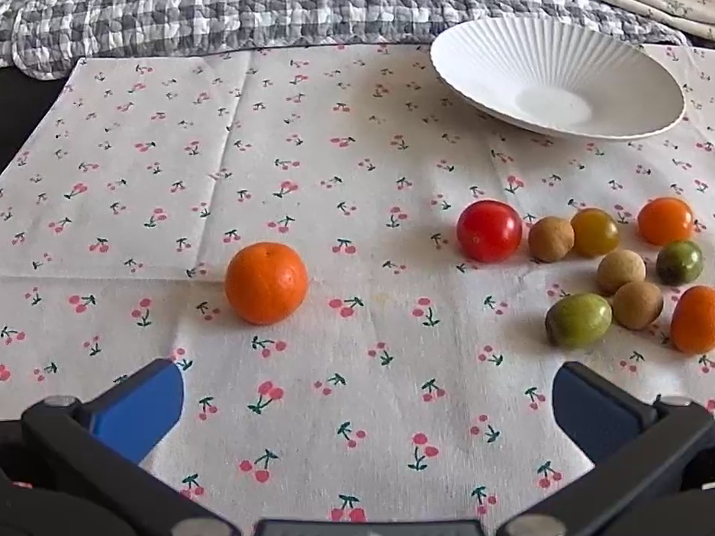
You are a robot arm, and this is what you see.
Question: which direction does the white ribbed plate seen at 542,75 need to be dragged to reach the orange seen at 267,274, right or left?
Answer: Left

Question: Image question: is the cherry-print cloth seen at 398,395 up or down from the white ribbed plate seen at 542,75?
Answer: Down

Question: Image-space vertical direction needed to move the white ribbed plate seen at 542,75 onto the orange seen at 267,274: up or down?
Answer: Down

Question: Can you tell me if the cherry-print cloth seen at 398,395 is right or left of the orange seen at 267,274 in this shot?
Answer: Right

